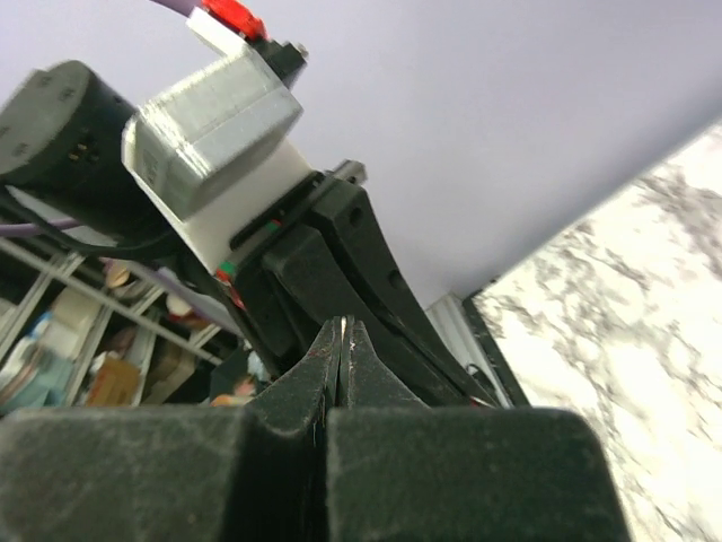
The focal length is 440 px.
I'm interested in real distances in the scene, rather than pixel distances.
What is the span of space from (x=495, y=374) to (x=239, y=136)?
26.61 inches

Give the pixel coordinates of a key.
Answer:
(342, 325)

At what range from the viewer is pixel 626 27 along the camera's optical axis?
626 mm

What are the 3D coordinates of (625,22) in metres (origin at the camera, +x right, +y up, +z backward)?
(0.371, 0.357, -0.621)

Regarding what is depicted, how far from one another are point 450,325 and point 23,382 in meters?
1.90

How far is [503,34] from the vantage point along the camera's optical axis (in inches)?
23.76

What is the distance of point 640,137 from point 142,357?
2.52 meters

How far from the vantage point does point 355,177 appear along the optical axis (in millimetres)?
189

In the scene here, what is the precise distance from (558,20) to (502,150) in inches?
7.44

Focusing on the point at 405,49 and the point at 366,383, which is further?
the point at 405,49

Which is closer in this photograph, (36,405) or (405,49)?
(405,49)

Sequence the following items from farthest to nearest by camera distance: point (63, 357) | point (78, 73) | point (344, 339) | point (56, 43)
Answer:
1. point (63, 357)
2. point (56, 43)
3. point (78, 73)
4. point (344, 339)

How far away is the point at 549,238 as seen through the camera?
826 millimetres

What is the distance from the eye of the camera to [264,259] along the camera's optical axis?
6.09 inches

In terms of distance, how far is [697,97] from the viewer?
0.71 metres

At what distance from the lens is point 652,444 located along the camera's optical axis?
516mm

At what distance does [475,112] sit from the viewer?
66.1 cm

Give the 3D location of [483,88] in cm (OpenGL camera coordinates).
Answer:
(17.4, 26.9, -64.2)
